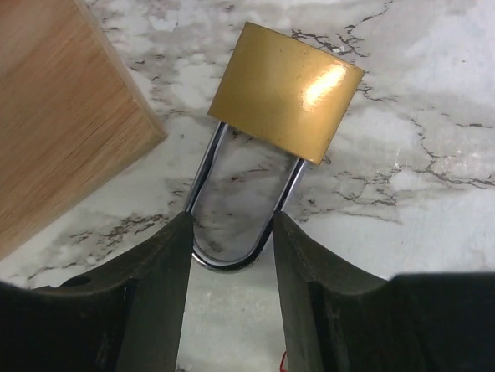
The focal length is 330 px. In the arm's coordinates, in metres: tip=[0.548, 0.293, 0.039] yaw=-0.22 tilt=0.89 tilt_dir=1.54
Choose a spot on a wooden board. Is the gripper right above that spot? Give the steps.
Wooden board: pixel (62, 111)
Where the gripper would land: (241, 214)
Offset right in the image ≈ -0.092 m
Offset up in the image ≈ 0.054 m
Image right, in the arm's axes = (cos(yaw), sin(yaw)) = (cos(-0.22), sin(-0.22)) = (0.976, -0.218)
Image up, in the arm's axes = (-sin(yaw), cos(yaw)) = (0.218, 0.976)
Move = offset right × image right + offset up × image up = -0.092 × (0.976, -0.218) + 0.054 × (0.218, 0.976) = (-0.078, 0.073) m
Goal = tip + move = (0.548, 0.293) + (-0.078, 0.073) = (0.470, 0.366) m
Distance to move = √((-0.078)² + 0.073²) = 0.107 m
Lined up (within 0.02 m)? 0.107 ≥ 0.02, so no
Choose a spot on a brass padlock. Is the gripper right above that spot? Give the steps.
Brass padlock: pixel (285, 92)
Where the gripper would land: (241, 214)
Offset right in the image ≈ 0.024 m
Offset up in the image ≈ 0.056 m
Image right, in the arm's axes = (cos(yaw), sin(yaw)) = (cos(-0.22), sin(-0.22)) = (0.976, -0.218)
Image up, in the arm's axes = (-sin(yaw), cos(yaw)) = (0.218, 0.976)
Move = offset right × image right + offset up × image up = 0.024 × (0.976, -0.218) + 0.056 × (0.218, 0.976) = (0.036, 0.049) m
Goal = tip + move = (0.548, 0.293) + (0.036, 0.049) = (0.584, 0.342) m
Distance to move = √(0.036² + 0.049²) = 0.061 m
Lined up (within 0.02 m)? 0.061 ≥ 0.02, so no
